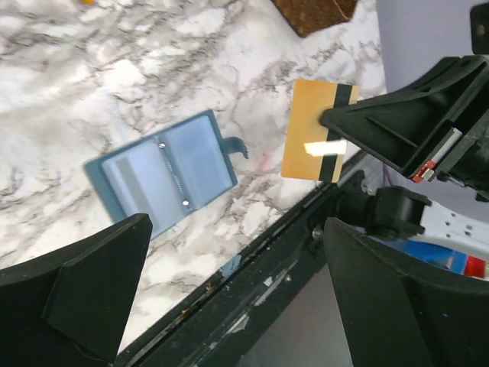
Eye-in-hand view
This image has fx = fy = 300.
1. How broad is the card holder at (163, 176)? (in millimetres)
100 millimetres
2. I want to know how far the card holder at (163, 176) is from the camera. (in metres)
0.323 metres
